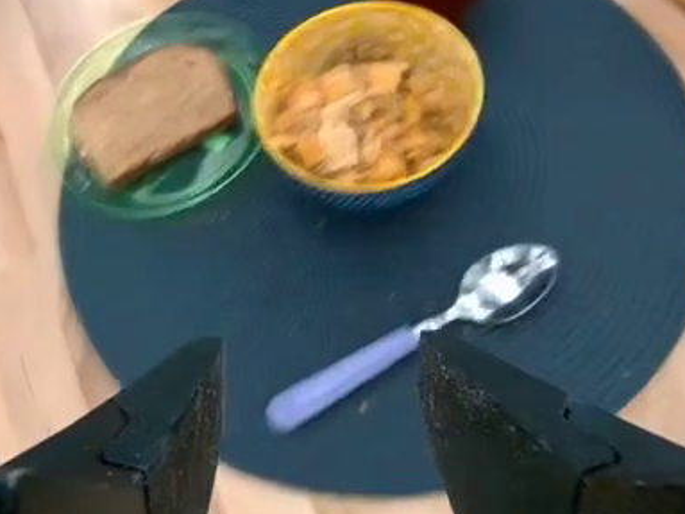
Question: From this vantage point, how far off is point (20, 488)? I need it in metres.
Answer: 0.033 metres

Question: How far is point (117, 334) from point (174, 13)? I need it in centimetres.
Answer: 24.4 centimetres

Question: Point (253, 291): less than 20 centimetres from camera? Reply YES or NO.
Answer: NO

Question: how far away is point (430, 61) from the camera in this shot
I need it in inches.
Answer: 12.9 inches

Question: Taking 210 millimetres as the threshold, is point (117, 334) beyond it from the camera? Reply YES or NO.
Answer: YES

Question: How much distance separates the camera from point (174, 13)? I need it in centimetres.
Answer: 41.6 centimetres

